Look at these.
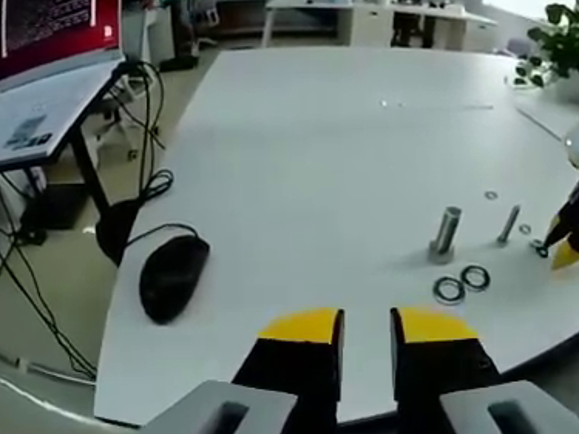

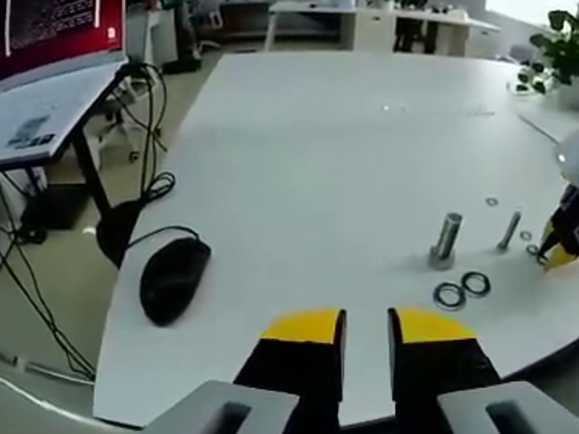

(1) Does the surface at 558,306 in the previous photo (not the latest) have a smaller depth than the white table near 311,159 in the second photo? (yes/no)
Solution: yes
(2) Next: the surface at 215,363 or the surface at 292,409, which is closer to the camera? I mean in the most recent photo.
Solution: surface at 292,409
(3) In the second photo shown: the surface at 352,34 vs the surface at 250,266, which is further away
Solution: surface at 352,34
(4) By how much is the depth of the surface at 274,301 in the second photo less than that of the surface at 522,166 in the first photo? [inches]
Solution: 5.5
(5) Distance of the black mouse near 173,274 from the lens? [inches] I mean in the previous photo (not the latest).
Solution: 12.8
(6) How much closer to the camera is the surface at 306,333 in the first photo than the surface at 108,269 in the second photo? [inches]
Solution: 50.9
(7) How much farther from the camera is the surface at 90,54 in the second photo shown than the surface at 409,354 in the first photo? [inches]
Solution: 12.9
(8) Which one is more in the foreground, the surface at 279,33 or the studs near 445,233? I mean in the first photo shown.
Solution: studs near 445,233
